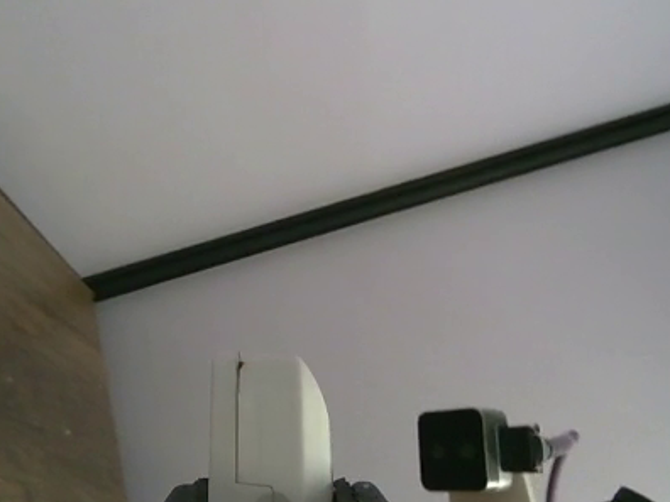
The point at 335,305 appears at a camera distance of 88 centimetres.
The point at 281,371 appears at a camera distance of 9 centimetres.
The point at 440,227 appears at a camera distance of 93 centimetres.
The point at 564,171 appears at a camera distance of 96 centimetres.
